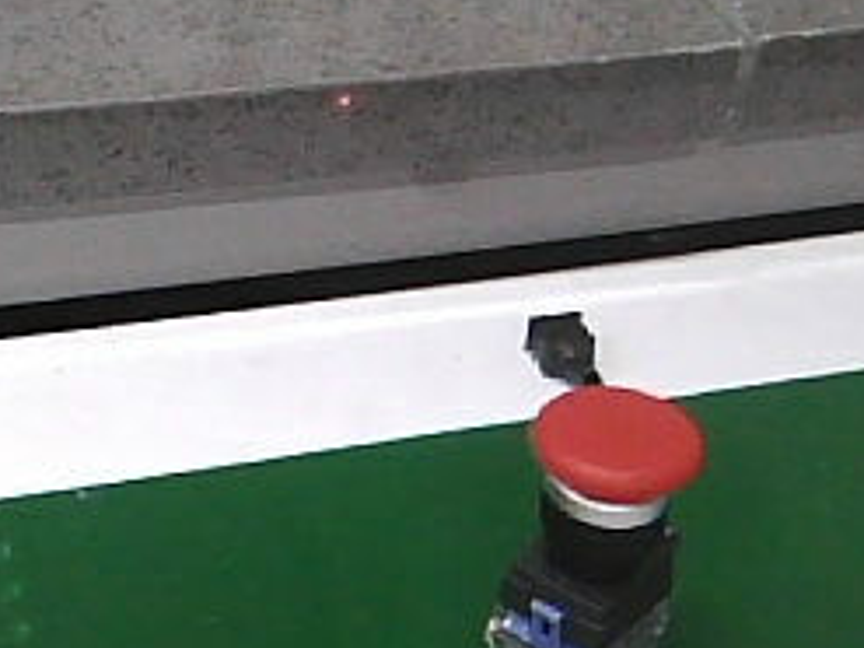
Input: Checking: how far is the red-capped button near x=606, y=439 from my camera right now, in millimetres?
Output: Approx. 374 millimetres.
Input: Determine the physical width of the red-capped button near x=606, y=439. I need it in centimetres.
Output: Approx. 3.7 centimetres.
